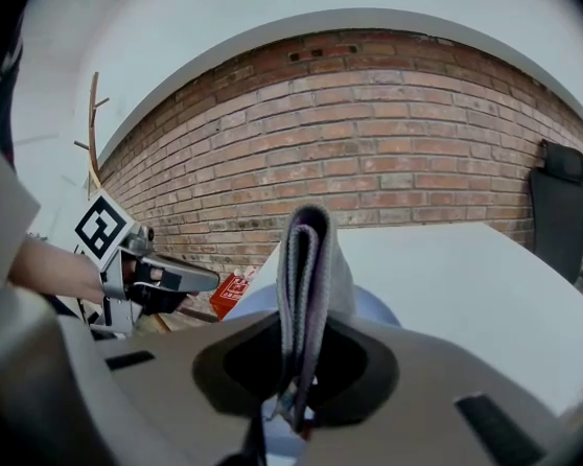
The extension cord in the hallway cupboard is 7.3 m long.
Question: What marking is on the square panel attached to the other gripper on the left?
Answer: It has a black-and-white blocky pattern, like a fiducial marker.

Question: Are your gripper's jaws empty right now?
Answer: No, they are holding a folded piece of cloth.

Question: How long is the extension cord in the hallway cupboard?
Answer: 7.3 m

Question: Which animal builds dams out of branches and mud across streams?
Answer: The beaver

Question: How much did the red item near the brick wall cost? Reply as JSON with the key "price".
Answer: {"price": "can't tell from the photo"}

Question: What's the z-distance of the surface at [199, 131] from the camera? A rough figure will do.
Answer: approx. 552 mm

